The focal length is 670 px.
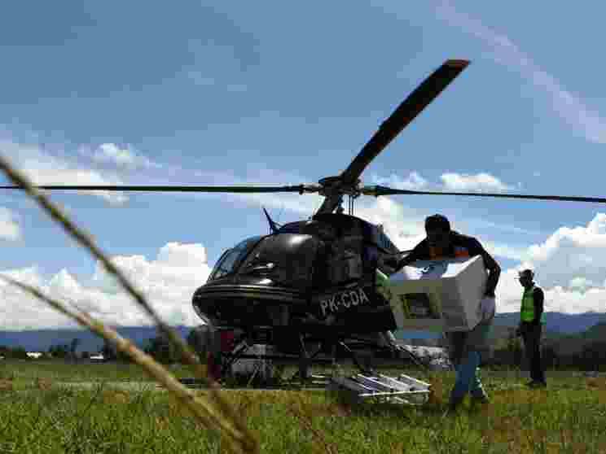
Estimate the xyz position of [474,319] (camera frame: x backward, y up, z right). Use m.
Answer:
(-5.76, -0.79, 1.46)

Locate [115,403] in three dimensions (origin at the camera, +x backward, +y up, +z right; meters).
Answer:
(-4.42, -1.16, -1.23)

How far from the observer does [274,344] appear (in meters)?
10.3

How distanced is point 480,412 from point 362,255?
462cm

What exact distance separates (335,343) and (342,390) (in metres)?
3.89

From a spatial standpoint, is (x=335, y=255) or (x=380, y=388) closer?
(x=380, y=388)

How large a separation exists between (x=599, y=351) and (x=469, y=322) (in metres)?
59.1

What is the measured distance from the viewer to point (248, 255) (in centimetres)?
1003

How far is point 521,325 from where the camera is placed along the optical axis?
11319mm

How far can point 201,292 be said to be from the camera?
972 centimetres

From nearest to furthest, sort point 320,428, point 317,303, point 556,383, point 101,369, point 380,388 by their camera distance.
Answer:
point 320,428 < point 380,388 < point 317,303 < point 556,383 < point 101,369

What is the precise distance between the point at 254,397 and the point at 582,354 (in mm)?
51133

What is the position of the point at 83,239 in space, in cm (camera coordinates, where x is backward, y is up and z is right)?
(-43, -1, -14)

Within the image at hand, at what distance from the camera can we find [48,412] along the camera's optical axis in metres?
3.44

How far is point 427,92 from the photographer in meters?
7.07

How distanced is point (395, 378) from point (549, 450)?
3.43m

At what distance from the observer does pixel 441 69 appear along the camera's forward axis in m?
6.61

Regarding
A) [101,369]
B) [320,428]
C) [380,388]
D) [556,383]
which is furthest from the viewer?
[101,369]

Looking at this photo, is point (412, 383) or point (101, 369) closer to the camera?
point (412, 383)

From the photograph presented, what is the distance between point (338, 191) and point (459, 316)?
17.3 ft

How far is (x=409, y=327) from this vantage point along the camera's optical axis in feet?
19.7

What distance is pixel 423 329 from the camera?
19.4 ft
